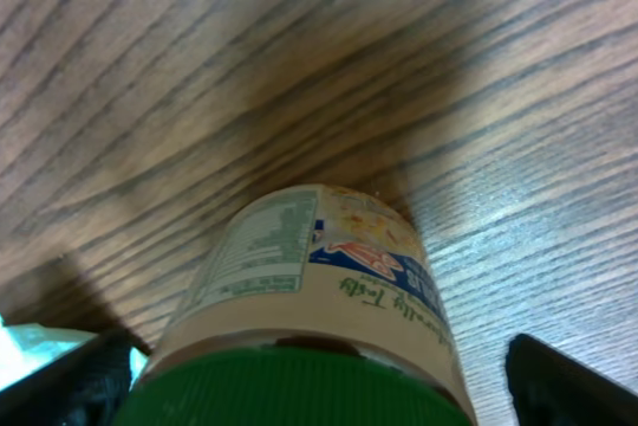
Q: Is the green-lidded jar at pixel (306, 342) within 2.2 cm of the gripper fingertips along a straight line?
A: no
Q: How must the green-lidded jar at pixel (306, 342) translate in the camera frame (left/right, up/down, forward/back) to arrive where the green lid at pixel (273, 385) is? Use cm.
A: 0.4 cm left; 0.3 cm down; 0.6 cm back
